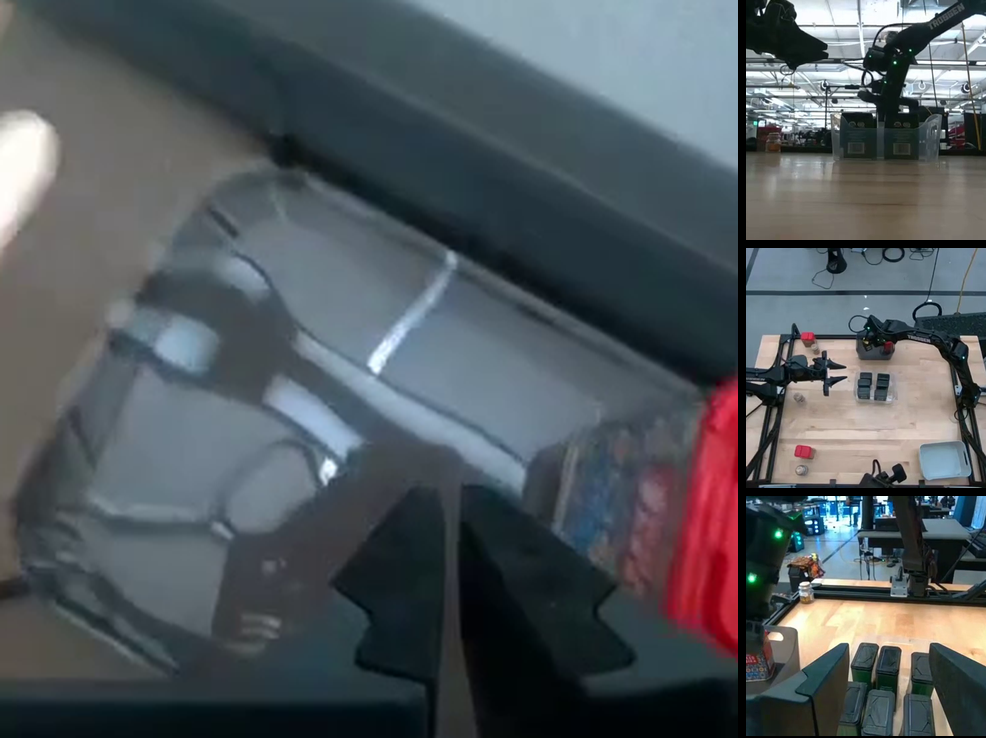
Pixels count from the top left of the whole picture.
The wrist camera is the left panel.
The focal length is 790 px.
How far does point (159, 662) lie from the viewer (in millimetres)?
186

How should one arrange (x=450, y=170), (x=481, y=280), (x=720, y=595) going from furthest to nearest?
(x=481, y=280)
(x=450, y=170)
(x=720, y=595)

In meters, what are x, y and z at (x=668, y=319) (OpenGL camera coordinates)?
(0.069, 0.011, -0.180)

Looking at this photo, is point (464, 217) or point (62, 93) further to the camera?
point (62, 93)

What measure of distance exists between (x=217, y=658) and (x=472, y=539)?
4.73 inches

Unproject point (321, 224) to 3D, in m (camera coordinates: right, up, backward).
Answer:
(-0.012, 0.037, -0.203)

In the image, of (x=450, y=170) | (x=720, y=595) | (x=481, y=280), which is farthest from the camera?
(x=481, y=280)

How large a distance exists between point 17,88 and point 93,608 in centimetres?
13.8

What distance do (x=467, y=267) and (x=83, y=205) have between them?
0.331ft

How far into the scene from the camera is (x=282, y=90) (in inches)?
7.39

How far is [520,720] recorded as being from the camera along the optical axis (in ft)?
0.239

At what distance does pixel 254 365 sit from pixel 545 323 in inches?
2.90

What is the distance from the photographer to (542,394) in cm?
19.4

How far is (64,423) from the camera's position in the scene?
196 millimetres

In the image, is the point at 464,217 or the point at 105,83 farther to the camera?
the point at 105,83

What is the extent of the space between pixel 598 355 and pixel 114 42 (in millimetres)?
149

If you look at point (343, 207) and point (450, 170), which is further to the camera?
point (343, 207)

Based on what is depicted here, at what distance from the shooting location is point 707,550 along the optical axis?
0.104 meters

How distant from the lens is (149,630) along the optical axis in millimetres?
187

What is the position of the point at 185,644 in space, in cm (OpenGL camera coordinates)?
(-4.4, -6.6, -18.6)

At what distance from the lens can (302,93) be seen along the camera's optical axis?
0.607 feet

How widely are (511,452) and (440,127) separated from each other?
7.8cm

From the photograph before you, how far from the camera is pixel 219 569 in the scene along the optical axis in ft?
0.621
